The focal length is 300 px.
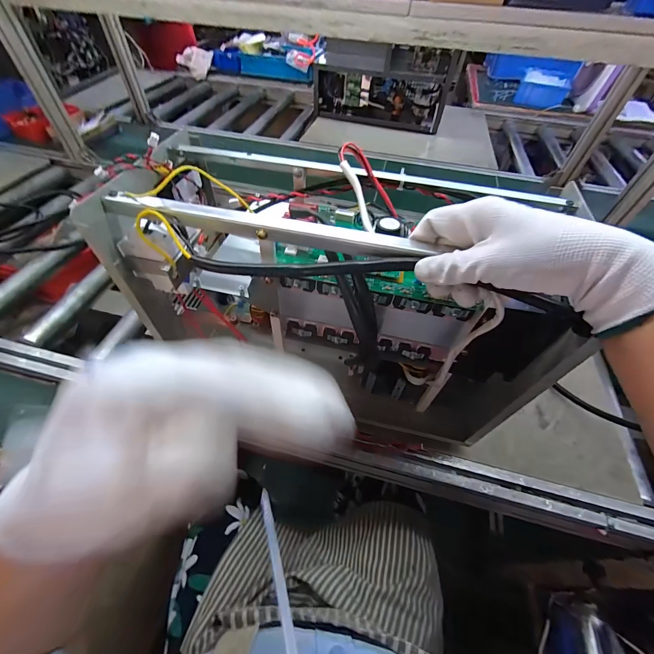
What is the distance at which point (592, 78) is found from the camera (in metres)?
1.413

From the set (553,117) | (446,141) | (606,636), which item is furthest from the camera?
(553,117)

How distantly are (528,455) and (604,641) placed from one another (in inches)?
16.34

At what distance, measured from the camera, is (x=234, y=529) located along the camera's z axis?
0.562 metres

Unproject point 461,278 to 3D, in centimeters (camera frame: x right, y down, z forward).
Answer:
(9.8, -3.5, 22.0)

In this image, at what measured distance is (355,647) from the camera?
0.780ft

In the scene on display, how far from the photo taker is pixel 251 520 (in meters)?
0.594

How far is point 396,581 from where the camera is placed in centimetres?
47.3

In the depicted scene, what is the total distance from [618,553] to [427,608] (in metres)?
0.304

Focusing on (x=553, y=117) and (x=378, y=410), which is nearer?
(x=378, y=410)

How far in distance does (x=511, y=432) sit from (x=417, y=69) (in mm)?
1340

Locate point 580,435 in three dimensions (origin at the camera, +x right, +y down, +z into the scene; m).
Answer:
(0.393, 0.168, 0.472)

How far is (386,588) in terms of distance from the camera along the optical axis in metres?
0.466

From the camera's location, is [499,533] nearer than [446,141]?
Yes

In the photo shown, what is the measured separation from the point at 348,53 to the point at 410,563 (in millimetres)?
1634

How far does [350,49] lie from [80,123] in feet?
3.410

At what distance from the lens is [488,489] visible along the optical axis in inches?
16.63

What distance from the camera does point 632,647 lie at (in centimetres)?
57.2

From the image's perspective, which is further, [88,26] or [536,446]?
[88,26]

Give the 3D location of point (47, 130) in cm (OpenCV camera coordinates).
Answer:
(-91.7, -64.3, 99.7)

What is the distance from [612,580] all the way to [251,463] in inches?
39.09

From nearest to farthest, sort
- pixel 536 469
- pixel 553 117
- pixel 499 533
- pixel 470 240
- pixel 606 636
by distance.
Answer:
pixel 470 240
pixel 536 469
pixel 606 636
pixel 499 533
pixel 553 117

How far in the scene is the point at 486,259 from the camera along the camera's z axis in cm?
20.3
